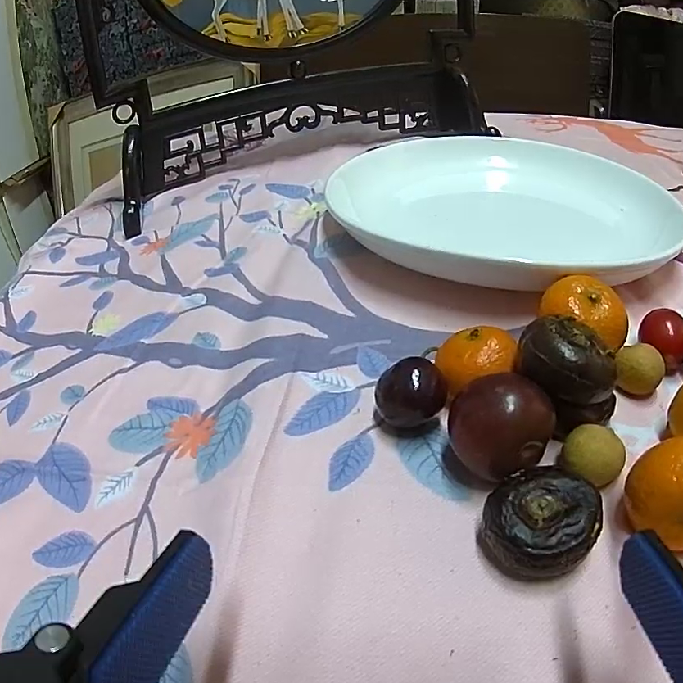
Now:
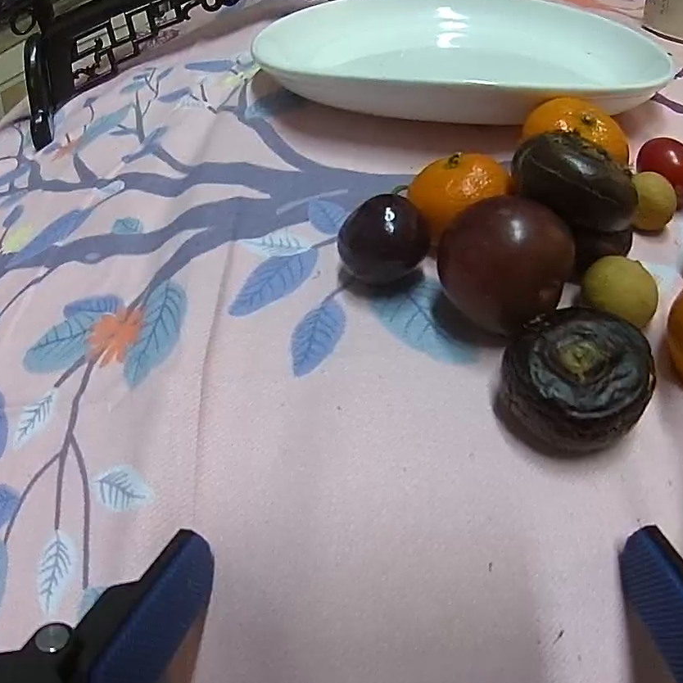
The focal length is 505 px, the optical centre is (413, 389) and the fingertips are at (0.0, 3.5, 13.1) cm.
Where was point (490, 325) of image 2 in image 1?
[481, 473]
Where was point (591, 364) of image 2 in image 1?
[550, 513]
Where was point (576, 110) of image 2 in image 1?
[584, 288]
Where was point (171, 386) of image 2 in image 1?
[232, 485]
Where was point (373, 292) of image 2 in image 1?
[399, 433]
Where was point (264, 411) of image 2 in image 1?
[301, 514]
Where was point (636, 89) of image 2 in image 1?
[648, 261]
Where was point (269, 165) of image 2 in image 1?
[330, 306]
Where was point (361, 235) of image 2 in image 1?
[393, 388]
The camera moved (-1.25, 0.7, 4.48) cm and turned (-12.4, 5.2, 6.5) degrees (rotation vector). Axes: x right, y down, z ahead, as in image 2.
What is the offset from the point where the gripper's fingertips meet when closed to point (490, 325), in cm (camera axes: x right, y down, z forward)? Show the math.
Same point in image 1: (481, 473)
Lens distortion: small
Without the rotation = (481, 473) rotated by (12.4, -5.2, -6.5) degrees = (437, 357)
Shift in x = 437 - 490 = -53 px
Pixels from centre = 437 - 413 = 24 px
Depth = (focal length × move right - pixels from centre × move ahead) / shift = (505 × (-1.25) - 24 × 4.48) / (-53) = (-631.25 - 107.52) / (-53) = -738.77 / (-53) = 13.9 cm
Right of the camera = (x - centre x) × depth / focal length = (490 - 413) × 13.9 / 505 = 2.1 cm
Down from the camera = (y - centre y) × depth / focal length = (325 - 389) × 13.9 / 505 = -1.8 cm
Offset = (right, down, depth) - fingertips = (2.1, -1.8, 13.9) - (0.0, 3.5, 13.1) = (2.1, -5.3, 0.8) cm
Between the fingers? no
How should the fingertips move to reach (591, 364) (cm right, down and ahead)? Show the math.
Same point in image 1: (550, 513)
Lens distortion: small
Without the rotation = (550, 513) rotated by (12.4, -5.2, -6.5) degrees = (505, 387)
Shift in x = 505 - 591 = -86 px
Pixels from centre = 505 - 413 = 92 px
Depth = (focal length × move right - pixels from centre × move ahead) / shift = (505 × (-1.25) - 92 × 4.48) / (-86) = (-631.25 - 412.16) / (-86) = -1043.41 / (-86) = 12.1 cm
Right of the camera ≈ 4.5 cm
Down from the camera ≈ -0.6 cm
Offset = (right, down, depth) - fingertips = (4.5, -0.6, 12.1) - (0.0, 3.5, 13.1) = (4.5, -4.1, -1.0) cm
Between the fingers? no
